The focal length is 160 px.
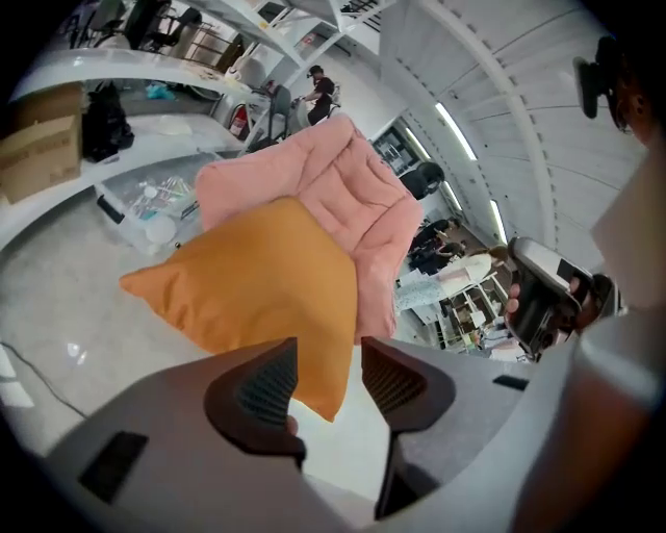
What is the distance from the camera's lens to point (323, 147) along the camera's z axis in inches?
21.07

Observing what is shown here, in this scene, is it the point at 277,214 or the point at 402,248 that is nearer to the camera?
the point at 277,214

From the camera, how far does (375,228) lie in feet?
2.331

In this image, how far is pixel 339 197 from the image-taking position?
678mm

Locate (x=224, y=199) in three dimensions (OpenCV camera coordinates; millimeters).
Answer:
(-235, -144, 293)

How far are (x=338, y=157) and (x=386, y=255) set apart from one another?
0.481 metres

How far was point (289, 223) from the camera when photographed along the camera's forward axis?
35.3 cm

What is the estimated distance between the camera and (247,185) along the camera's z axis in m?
0.324

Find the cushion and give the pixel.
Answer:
(260,287)

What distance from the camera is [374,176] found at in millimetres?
655

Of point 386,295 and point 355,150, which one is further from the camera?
point 355,150

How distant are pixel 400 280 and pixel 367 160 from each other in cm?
234.7

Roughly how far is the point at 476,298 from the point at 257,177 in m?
5.018

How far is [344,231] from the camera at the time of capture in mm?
705

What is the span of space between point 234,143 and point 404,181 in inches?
54.76

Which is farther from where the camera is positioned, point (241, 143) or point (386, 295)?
point (241, 143)

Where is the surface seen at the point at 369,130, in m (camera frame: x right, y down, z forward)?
(1.076, -3.703, 3.494)

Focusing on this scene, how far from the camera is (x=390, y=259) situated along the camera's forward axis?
0.597 meters
